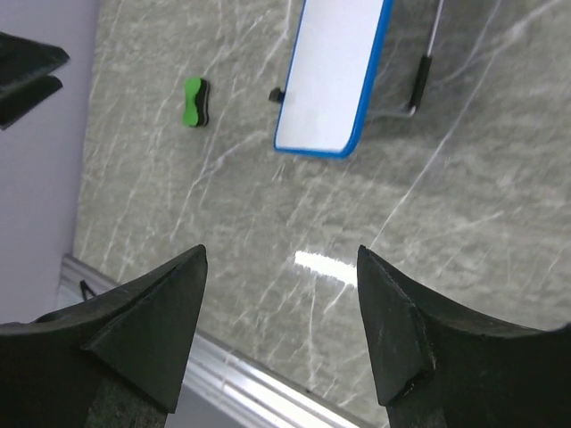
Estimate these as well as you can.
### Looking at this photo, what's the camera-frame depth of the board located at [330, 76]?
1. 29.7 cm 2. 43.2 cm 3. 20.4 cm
1. 29.7 cm

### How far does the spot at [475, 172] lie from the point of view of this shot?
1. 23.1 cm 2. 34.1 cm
2. 34.1 cm

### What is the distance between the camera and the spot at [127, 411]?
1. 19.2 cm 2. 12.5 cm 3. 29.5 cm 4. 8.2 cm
4. 8.2 cm

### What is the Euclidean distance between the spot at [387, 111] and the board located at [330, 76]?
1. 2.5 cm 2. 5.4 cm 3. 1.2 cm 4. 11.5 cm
4. 11.5 cm

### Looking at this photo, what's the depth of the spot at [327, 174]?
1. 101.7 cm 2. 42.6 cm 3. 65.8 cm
2. 42.6 cm

